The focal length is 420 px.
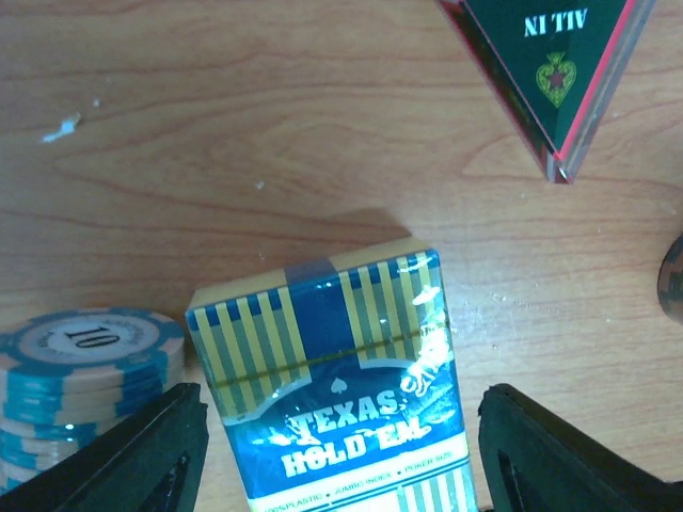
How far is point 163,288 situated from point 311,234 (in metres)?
0.044

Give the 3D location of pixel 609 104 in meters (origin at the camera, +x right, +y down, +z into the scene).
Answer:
(0.084, -0.048, 0.128)

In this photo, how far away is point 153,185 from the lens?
11.0cm

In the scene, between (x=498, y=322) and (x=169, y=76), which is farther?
(x=498, y=322)

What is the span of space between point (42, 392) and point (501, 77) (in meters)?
0.134

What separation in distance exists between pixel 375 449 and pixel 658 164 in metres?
0.128

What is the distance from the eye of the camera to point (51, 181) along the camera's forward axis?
10.6 centimetres

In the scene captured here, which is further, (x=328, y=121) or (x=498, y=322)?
(x=498, y=322)

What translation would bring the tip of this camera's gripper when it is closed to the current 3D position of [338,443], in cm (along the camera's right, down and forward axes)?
(-0.1, 1.6, 1.8)

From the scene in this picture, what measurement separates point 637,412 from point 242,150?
0.564 ft

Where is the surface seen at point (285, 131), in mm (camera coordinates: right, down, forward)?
(-14, -34, 113)

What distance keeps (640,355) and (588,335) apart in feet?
0.084

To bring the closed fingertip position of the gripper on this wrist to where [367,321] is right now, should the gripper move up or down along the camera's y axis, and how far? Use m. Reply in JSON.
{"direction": "up", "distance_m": 0.018}

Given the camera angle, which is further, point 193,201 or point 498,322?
point 498,322

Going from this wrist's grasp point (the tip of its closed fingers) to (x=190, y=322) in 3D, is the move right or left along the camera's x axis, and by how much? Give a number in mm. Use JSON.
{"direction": "left", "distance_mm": 37}

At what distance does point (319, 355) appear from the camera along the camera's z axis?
0.107 m

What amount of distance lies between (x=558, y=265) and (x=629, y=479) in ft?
0.311

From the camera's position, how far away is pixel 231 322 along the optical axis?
0.332ft

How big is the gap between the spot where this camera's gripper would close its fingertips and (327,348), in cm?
1.7

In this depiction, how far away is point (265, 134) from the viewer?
113 mm

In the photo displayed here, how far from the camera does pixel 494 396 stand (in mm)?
85

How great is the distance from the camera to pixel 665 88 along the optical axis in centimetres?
13.0

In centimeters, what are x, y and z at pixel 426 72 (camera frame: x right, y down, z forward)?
(2.5, -5.2, 11.6)

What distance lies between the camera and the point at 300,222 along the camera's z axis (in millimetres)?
119

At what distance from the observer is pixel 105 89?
4.07 inches
